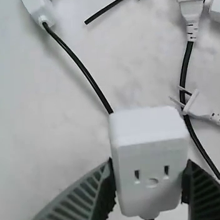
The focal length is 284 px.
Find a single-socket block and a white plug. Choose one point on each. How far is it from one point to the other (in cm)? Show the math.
Single-socket block: at (148, 141), depth ≈ 10.9 cm
White plug: at (200, 109), depth ≈ 23.7 cm
Offset in the image plane ≈ 5.2 cm
Depth offset = 23.7 - 10.9 = 12.8 cm
Straight-line distance = √(offset in the image plane² + depth offset²) = √(5.2² + 12.8²) = 13.8 cm
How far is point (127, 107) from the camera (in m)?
0.256
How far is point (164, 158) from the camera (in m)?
0.114
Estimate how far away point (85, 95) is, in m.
0.266
